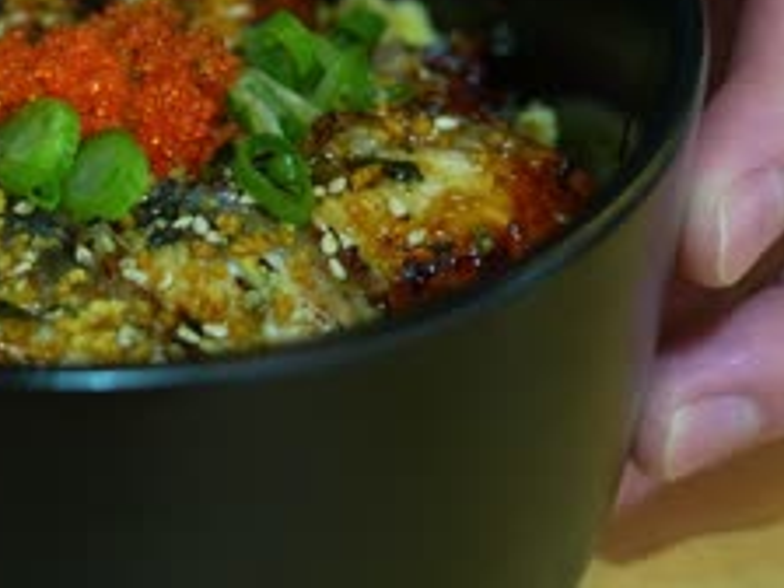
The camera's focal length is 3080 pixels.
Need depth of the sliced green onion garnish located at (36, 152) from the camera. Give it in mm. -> 379 millimeters.
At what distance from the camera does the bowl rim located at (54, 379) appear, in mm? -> 321 millimeters.
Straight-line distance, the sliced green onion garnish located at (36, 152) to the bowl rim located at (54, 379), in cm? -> 6.2 centimeters.
